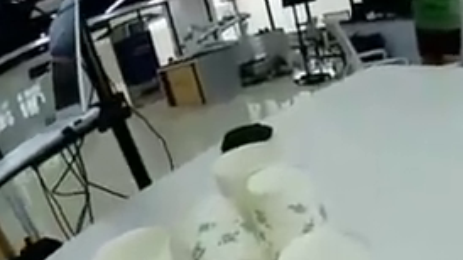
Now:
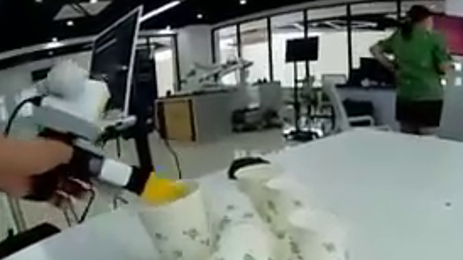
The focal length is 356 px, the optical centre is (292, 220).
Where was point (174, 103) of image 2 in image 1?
[177, 70]
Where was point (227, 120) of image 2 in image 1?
[235, 76]
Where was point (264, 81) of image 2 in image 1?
[265, 31]
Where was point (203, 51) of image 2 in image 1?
[197, 12]
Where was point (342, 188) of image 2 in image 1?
[362, 152]
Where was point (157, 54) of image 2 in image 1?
[152, 25]
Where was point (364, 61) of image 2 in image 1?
out of view
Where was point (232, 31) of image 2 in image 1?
out of view
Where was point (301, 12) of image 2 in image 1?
out of view
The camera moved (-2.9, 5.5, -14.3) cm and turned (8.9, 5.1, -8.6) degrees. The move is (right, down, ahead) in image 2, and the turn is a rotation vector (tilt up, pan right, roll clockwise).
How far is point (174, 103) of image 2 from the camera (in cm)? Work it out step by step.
Same point in image 1: (177, 70)
Lens distortion: too large to triangulate
Depth by eye ≈ 466.5 cm
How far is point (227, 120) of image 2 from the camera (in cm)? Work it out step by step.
Same point in image 1: (235, 76)
Lens distortion: too large to triangulate
Depth by eye ≈ 488.3 cm
